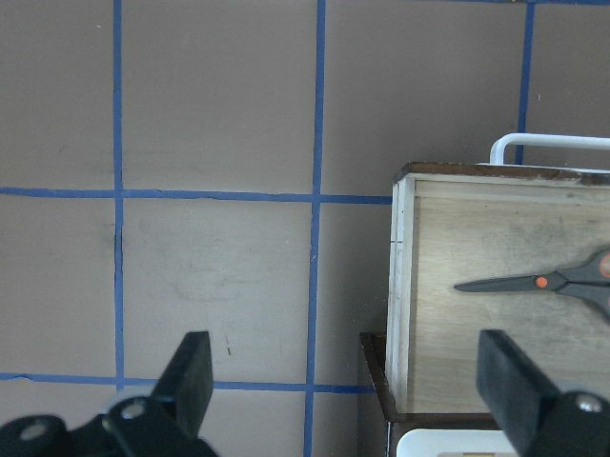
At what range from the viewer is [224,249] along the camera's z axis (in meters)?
0.538

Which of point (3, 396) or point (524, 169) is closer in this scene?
point (524, 169)

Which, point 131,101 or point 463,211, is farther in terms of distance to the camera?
point 131,101

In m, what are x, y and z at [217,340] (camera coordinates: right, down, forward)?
(-0.110, 0.135, 0.543)

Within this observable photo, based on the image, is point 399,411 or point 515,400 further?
point 399,411

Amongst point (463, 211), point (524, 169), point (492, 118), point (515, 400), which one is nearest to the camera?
point (515, 400)

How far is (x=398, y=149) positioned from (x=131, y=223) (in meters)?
0.337

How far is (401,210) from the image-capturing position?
1.241ft

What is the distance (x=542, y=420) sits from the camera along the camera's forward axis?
102 millimetres

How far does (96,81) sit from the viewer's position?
0.532m

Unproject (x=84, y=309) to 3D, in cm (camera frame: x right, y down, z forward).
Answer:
(-27.4, 9.8, 54.3)

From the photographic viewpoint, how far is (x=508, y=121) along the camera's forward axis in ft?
1.736

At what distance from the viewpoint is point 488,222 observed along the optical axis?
0.398 meters

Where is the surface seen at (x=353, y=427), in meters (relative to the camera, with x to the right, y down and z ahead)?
(0.056, 0.243, 0.545)

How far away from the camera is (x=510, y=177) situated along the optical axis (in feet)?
1.162

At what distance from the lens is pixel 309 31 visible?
52.6cm

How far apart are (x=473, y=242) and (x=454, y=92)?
21.8 centimetres

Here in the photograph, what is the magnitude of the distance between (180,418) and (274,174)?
0.441 metres

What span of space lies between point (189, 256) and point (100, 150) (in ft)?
0.548

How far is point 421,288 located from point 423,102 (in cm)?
24.2

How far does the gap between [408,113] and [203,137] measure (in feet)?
0.813

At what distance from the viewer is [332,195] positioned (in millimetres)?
533

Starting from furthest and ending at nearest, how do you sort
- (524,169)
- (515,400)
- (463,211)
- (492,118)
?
(492,118)
(463,211)
(524,169)
(515,400)
